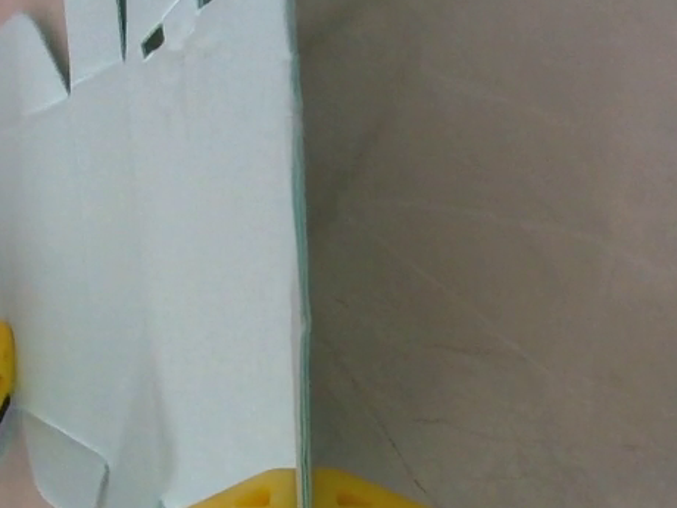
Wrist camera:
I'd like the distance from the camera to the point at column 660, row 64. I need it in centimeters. I'd estimate 9.8 cm.
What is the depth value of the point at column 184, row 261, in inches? Depth: 6.9 in.
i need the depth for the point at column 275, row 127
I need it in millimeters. 145 mm.
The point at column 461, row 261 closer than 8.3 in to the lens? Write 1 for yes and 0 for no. 1
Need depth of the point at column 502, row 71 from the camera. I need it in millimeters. 114 mm, roughly.
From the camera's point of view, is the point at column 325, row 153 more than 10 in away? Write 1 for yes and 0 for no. 0
